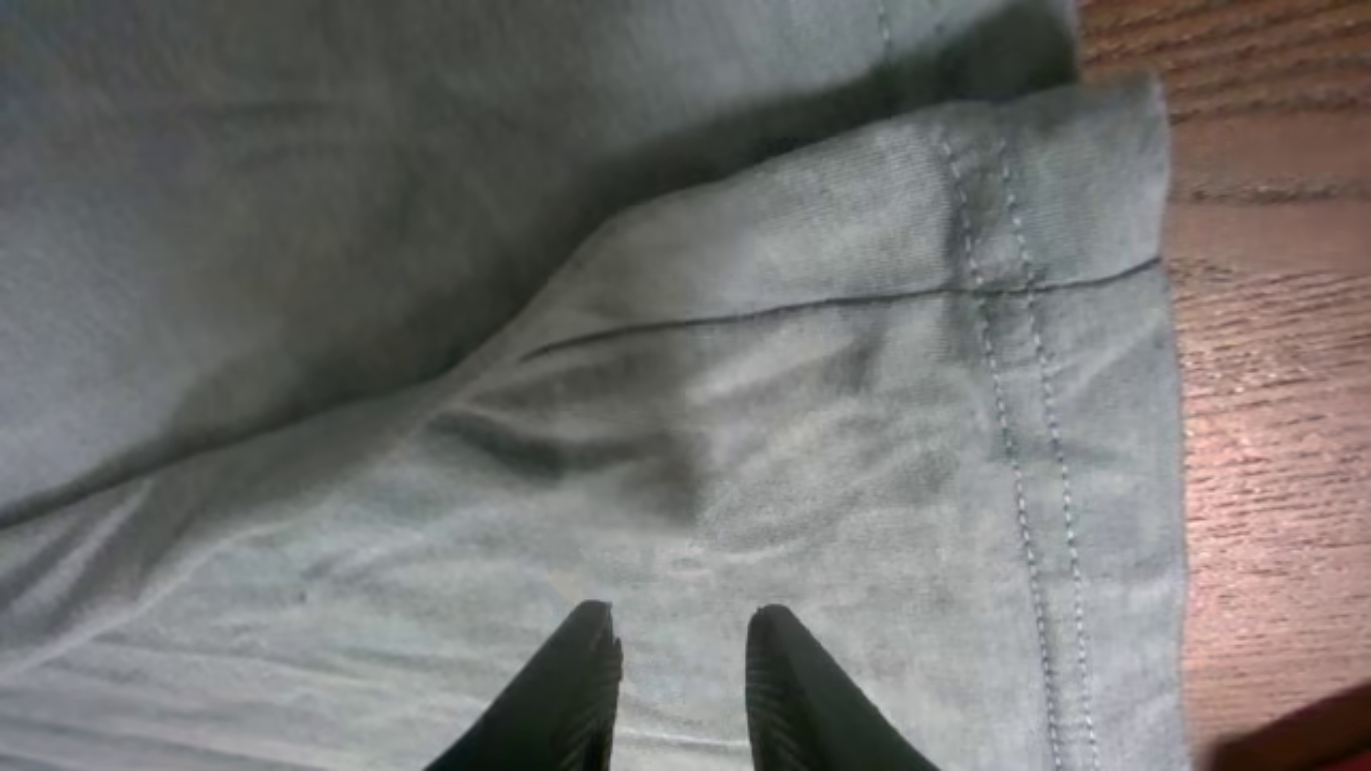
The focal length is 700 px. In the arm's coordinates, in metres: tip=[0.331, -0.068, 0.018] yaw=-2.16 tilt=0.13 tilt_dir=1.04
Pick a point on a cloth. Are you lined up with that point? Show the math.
Cloth: pixel (817, 407)
Where the gripper would land: (697, 528)
Gap right in the picture: about 0.018 m
Gap up in the picture: about 0.024 m
Picture right, in the arm's axes = (cos(yaw), sin(yaw)) = (cos(-2.16), sin(-2.16)) = (-0.556, -0.831)
Picture up, in the arm's axes = (-sin(yaw), cos(yaw)) = (0.831, -0.556)
Move = gap right * picture right + gap up * picture up = 0.018 * (-0.556, -0.831) + 0.024 * (0.831, -0.556) = (0.010, -0.028) m
Goal = tip + move = (0.331, -0.068) + (0.010, -0.028) = (0.341, -0.096) m
Length of the move = sqrt(0.010^2 + (-0.028)^2) = 0.030 m
Lined up (within 0.02 m)? 0.030 >= 0.02, so no
